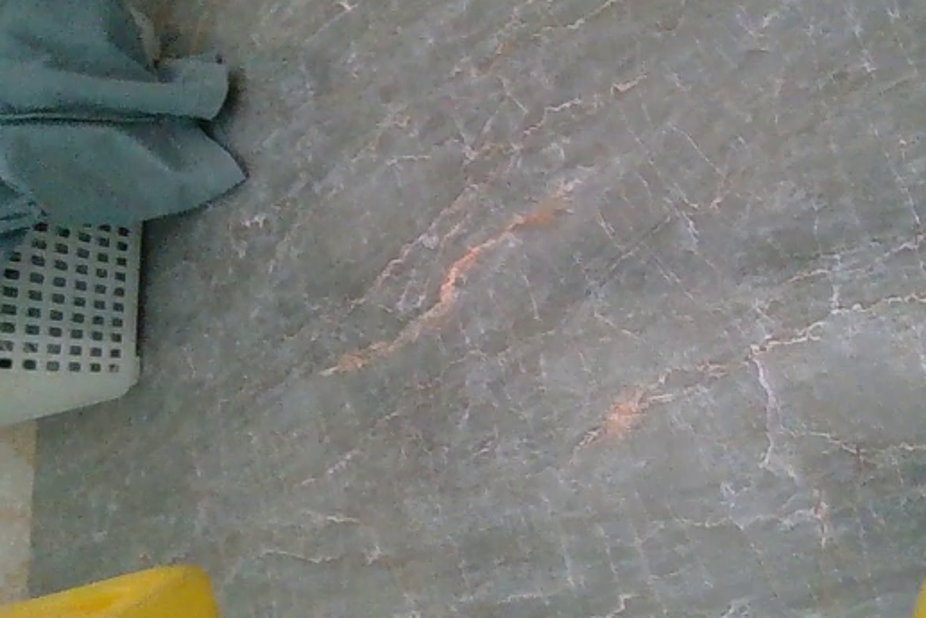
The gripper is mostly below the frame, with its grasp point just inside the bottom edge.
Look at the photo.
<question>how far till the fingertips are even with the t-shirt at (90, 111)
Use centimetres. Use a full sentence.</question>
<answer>The remaining forward travel before the fingers are even with the t-shirt at (90, 111) is 35.1 cm.</answer>
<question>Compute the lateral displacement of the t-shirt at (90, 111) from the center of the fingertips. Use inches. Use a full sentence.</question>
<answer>Lining my fingers up with the t-shirt at (90, 111) takes a sideways move of 10.8 in to the left.</answer>
